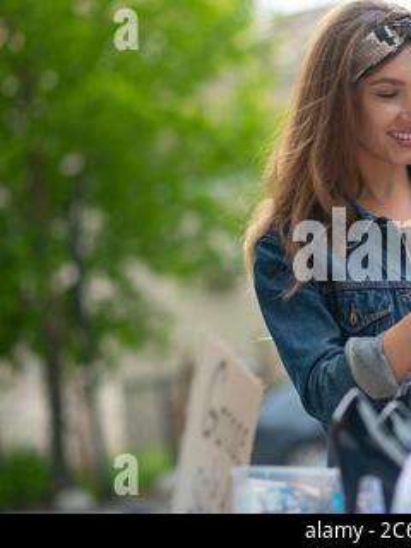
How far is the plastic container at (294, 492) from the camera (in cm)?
317.2
